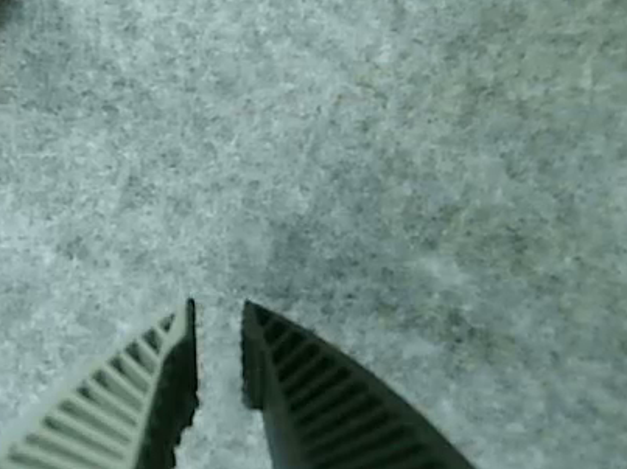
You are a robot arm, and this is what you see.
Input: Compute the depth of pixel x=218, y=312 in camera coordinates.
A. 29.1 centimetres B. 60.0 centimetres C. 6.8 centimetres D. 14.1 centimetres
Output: D
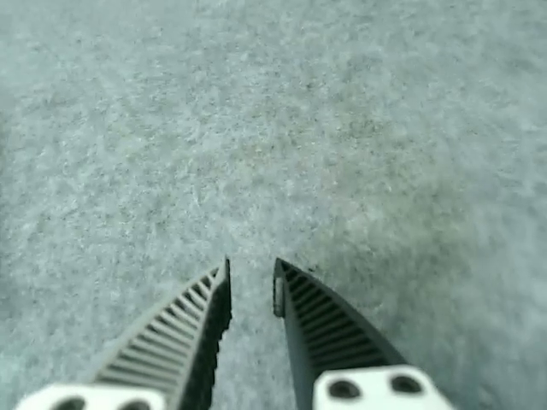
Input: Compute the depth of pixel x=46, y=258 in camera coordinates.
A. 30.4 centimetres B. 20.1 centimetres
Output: B
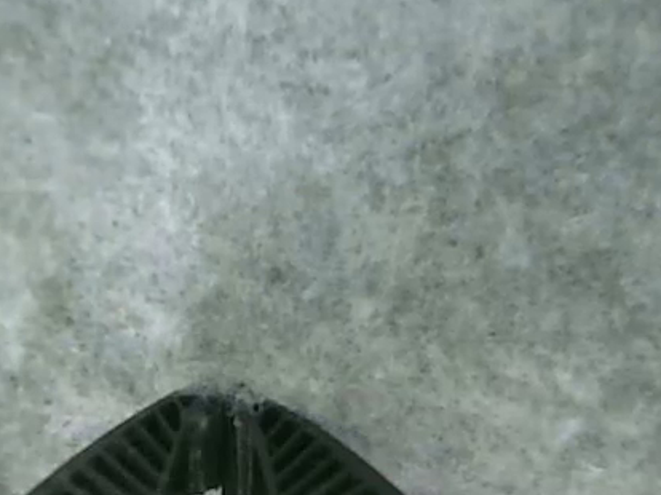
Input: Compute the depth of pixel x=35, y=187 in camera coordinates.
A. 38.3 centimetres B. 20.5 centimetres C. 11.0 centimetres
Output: C
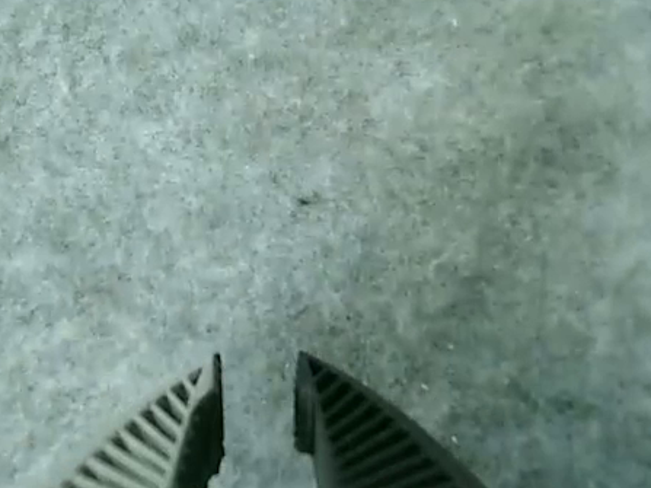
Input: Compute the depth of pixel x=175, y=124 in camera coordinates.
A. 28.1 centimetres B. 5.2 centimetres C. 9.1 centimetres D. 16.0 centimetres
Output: D
